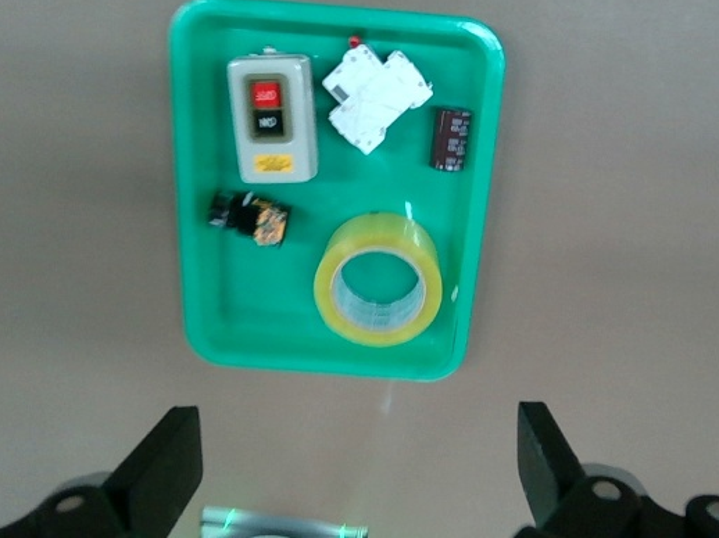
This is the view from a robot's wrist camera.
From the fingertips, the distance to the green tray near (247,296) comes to 38.4cm.
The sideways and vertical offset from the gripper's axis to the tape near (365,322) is 1.8cm left and 6.7cm down.
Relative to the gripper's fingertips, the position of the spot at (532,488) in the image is lower.
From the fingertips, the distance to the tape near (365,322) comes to 32.8cm.
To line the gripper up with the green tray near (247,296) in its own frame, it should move 13.4cm left and 5.2cm down.
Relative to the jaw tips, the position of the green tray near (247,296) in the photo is higher.
